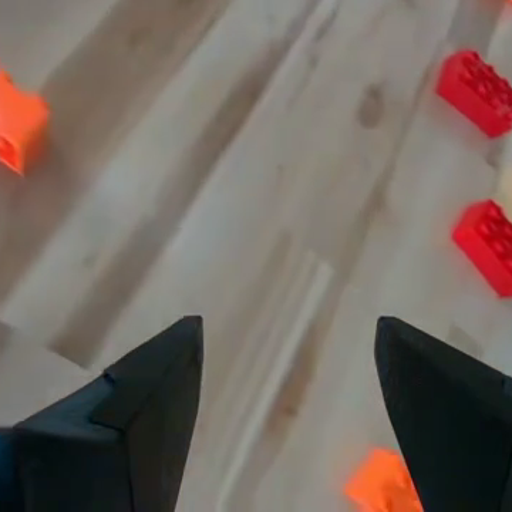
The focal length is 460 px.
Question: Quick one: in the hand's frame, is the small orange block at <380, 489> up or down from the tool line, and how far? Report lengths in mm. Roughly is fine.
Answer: 132 down

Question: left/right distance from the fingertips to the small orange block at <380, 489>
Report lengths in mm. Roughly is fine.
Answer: 53 to the right

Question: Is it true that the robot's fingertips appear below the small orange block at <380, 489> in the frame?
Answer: no

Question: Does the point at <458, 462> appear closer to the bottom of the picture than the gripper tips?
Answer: yes

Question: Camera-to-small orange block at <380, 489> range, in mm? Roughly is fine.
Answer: 230

